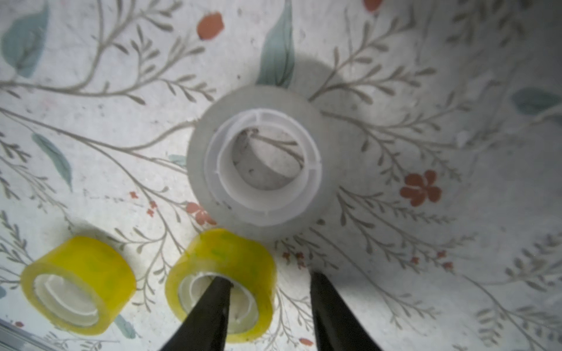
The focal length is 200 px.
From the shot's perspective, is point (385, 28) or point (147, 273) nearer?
point (385, 28)

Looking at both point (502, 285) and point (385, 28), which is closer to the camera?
point (385, 28)

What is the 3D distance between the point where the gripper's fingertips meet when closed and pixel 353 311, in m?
0.044

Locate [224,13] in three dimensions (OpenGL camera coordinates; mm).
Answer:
(-15, 47, -62)

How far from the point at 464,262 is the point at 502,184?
0.111ft

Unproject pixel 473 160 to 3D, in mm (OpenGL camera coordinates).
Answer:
(69, 4, -68)

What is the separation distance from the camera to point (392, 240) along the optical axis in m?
0.083

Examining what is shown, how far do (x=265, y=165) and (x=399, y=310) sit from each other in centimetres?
9.5

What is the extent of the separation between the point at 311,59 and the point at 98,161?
9.9 cm

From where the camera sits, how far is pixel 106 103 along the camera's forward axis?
0.078 m

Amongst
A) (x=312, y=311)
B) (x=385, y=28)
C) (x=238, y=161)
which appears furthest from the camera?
(x=312, y=311)

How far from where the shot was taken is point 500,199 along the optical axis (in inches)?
2.82

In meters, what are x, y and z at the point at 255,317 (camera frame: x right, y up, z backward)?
(-0.007, -0.058, -0.084)

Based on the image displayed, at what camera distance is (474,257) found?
8.1 cm

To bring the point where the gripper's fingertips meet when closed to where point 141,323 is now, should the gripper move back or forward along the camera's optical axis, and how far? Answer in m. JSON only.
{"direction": "forward", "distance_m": 0.034}

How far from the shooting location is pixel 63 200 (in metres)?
0.100

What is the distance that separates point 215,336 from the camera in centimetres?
7.5

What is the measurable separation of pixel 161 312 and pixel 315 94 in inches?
5.75

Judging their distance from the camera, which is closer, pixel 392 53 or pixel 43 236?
pixel 392 53

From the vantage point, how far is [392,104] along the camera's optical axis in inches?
2.57

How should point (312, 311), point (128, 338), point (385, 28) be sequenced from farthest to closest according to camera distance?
point (128, 338) > point (312, 311) > point (385, 28)

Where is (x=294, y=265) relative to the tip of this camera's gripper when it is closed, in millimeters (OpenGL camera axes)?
(9, 8, 0)

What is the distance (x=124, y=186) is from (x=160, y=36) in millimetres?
63

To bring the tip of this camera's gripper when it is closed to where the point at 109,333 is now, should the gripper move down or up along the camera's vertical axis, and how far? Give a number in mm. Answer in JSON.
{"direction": "down", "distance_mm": 56}

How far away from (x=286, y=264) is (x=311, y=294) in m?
0.020

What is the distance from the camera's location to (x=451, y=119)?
0.065 m

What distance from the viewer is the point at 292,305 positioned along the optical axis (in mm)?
105
